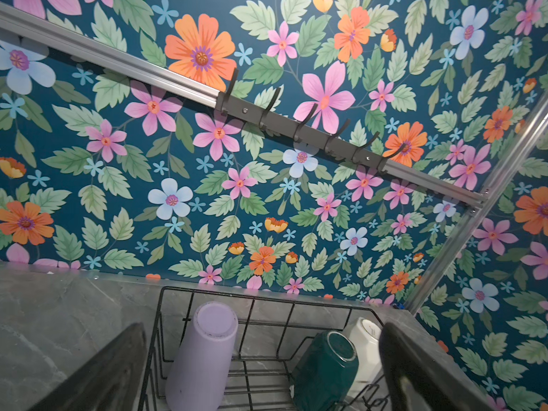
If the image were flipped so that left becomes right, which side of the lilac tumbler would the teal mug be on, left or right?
Left.
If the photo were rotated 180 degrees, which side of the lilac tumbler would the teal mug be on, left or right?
Left.
